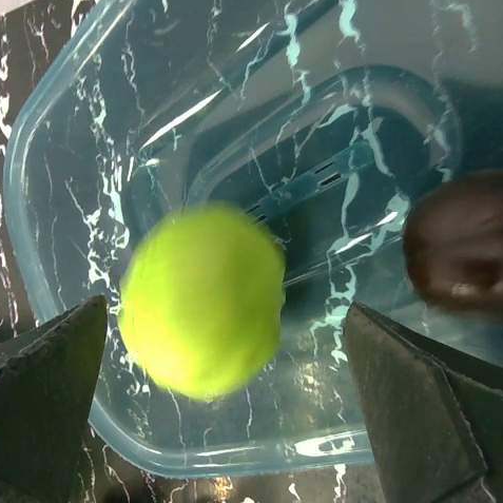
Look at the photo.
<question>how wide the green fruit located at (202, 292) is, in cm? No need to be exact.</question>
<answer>Edge to edge, the green fruit located at (202, 292) spans 8cm.</answer>
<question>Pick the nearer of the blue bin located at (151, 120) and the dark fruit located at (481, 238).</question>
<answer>Comparing the blue bin located at (151, 120) with the dark fruit located at (481, 238), the nearer to the camera is the dark fruit.</answer>
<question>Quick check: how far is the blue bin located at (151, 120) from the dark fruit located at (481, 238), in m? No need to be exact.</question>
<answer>Straight-line distance, the blue bin located at (151, 120) to the dark fruit located at (481, 238): 0.23m.</answer>
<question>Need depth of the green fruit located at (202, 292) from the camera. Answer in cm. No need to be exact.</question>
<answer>In camera coordinates, the green fruit located at (202, 292) has a depth of 19cm.</answer>
